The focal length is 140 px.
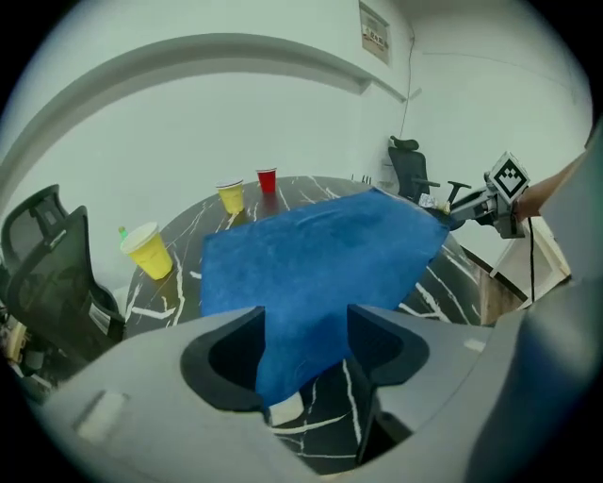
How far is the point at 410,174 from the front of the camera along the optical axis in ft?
3.778

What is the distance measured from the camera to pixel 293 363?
0.372 ft

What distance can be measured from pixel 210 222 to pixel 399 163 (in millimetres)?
1591

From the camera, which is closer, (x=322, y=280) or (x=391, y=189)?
(x=322, y=280)

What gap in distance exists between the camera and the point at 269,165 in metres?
0.874

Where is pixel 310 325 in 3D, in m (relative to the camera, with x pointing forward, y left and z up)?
(0.145, -0.007, -0.098)

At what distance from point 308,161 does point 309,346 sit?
1.132 meters

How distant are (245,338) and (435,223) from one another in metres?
0.484

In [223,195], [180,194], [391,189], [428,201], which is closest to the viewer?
[223,195]

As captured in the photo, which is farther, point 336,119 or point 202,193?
point 336,119

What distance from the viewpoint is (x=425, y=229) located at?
29.1 centimetres

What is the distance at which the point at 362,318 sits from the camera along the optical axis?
7.0cm

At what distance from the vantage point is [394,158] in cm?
114.3

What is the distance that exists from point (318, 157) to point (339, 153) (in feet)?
0.757

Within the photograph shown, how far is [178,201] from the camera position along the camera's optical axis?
26.01 inches

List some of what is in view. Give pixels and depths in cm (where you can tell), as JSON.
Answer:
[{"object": "red cup", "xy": [267, 180], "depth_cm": 45.3}, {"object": "yellow cup", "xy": [150, 250]}, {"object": "towel", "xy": [311, 264], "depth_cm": 21.6}]

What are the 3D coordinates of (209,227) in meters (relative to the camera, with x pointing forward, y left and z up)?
(0.307, 0.229, 0.025)

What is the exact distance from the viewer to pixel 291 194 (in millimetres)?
455
